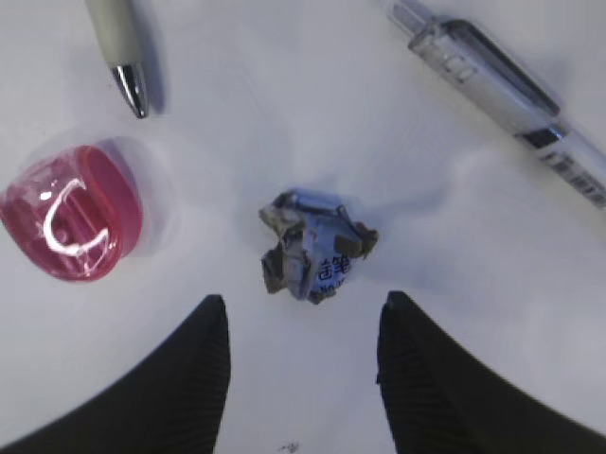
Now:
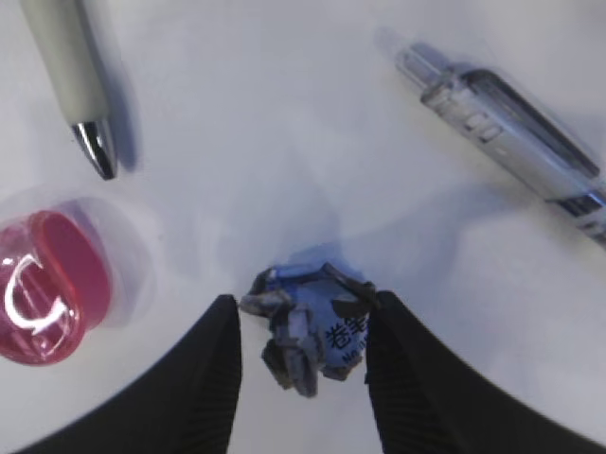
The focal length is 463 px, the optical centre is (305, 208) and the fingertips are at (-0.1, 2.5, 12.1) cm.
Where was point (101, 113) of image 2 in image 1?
[136, 57]
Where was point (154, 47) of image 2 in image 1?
out of view
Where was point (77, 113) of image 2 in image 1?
[116, 58]
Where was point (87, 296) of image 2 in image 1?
[124, 223]
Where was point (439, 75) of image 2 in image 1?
[424, 24]
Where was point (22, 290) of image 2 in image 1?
[69, 215]
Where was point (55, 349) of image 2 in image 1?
[96, 268]
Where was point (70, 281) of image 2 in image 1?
[111, 205]
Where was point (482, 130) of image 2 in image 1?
[459, 72]
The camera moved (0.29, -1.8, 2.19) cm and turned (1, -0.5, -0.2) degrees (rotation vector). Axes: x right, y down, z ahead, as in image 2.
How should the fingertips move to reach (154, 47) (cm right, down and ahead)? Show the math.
In image 1: out of view, so can't triangulate
Estimated depth ≈ 12.2 cm
Right of the camera = (x - centre x) · depth / focal length = (154 - 305) · 12.2 / 463 = -4.0 cm
Down from the camera = (y - centre y) · depth / focal length = (47 - 208) · 12.2 / 463 = -4.2 cm
Offset = (right, down, depth) - fingertips = (-4.0, -4.2, 12.2) - (-0.1, 2.5, 12.1) = (-3.9, -6.7, 0.1) cm
Between the fingers? no
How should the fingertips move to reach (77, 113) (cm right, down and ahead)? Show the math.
In image 1: (116, 58)
Lens distortion: small
Corrected for the turn = (116, 58) rotated by (-1, 0.5, 0.2) degrees = (122, 67)
Parallax in y = 67 - 113 = -46 px
Pixels from centre = 67 - 208 = -141 px
Depth = (focal length · move down - pixels from centre · move ahead) / parallax = (463 · (-1.8) - (-141) · 2.19) / (-46) = (-833.4 - (-308.79)) / (-46) = -524.61 / (-46) = 11.4 cm
Right of the camera = (x - centre x) · depth / focal length = (77 - 305) · 11.4 / 463 = -5.6 cm
Down from the camera = (y - centre y) · depth / focal length = (113 - 208) · 11.4 / 463 = -2.3 cm
Offset = (right, down, depth) - fingertips = (-5.6, -2.3, 11.4) - (-0.1, 2.5, 12.1) = (-5.5, -4.8, -0.7) cm
Between the fingers? no
